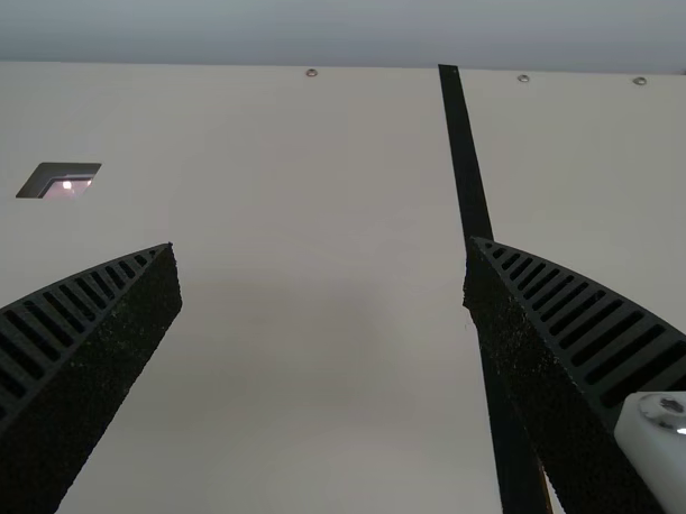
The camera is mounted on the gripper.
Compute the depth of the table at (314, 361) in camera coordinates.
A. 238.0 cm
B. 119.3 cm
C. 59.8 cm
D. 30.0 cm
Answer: D. 30.0 cm
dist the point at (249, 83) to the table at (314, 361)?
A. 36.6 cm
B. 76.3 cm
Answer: A. 36.6 cm
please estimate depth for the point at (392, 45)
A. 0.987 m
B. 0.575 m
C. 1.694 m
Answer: B. 0.575 m
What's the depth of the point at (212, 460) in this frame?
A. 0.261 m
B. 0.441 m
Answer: A. 0.261 m
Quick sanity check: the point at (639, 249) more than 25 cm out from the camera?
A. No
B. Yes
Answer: B. Yes
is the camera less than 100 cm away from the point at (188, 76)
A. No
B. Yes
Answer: B. Yes
